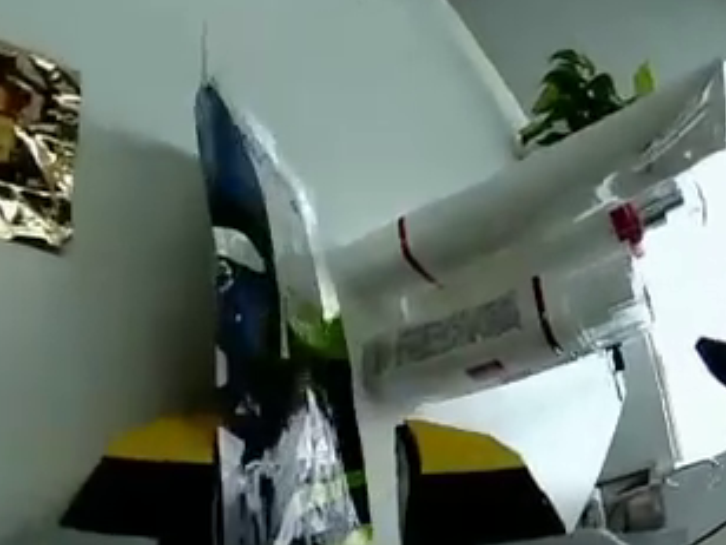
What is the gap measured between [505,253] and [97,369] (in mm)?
162

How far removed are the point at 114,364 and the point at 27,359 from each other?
0.98 inches

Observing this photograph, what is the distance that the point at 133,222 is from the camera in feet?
0.452

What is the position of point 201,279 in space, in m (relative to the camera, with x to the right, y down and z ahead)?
(-0.052, 0.003, 0.156)

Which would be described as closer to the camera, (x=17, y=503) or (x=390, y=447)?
(x=17, y=503)

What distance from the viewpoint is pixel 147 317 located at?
0.132 meters

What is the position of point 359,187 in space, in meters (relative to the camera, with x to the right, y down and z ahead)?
(-0.002, -0.047, 0.277)

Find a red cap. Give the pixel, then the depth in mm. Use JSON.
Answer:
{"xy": [628, 225], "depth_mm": 207}

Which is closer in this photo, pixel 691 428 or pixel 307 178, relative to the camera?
pixel 307 178

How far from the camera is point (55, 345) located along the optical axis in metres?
0.105

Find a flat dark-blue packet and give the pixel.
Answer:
(265, 378)

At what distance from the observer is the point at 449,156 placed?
1.569 ft

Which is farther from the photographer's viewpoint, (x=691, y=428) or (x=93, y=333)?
(x=691, y=428)

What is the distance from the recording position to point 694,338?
2.020 metres

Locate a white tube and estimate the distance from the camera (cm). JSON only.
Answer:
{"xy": [540, 185], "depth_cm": 18.6}

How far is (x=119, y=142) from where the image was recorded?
0.463ft

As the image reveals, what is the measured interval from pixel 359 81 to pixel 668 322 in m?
2.353

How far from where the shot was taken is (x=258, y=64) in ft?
0.755

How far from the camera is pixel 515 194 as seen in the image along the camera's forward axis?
19.2 centimetres

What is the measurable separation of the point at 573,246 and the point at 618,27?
279.0 centimetres
